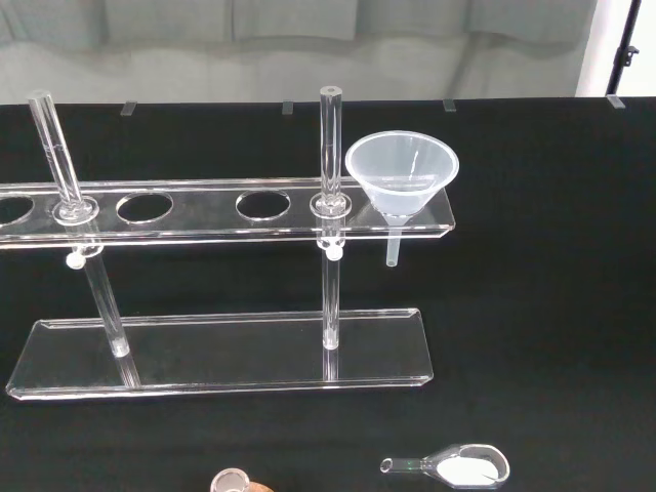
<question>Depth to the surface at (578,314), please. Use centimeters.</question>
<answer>Around 68.3 cm.</answer>
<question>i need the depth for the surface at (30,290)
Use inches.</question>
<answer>Around 27.7 in.</answer>
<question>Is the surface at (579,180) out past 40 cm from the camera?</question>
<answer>Yes.</answer>
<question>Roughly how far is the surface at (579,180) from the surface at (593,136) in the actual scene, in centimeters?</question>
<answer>Around 13.3 cm.</answer>
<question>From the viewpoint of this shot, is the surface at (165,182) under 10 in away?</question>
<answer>No.</answer>
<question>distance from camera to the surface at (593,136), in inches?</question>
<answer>Around 38.3 in.</answer>
